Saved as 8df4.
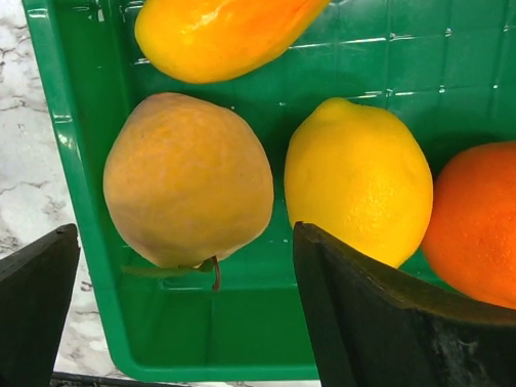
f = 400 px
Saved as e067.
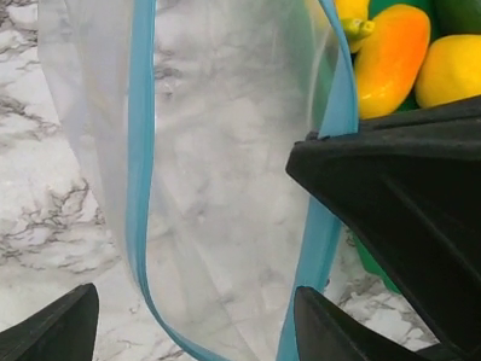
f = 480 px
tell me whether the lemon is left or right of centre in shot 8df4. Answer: right
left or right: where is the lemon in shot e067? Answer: right
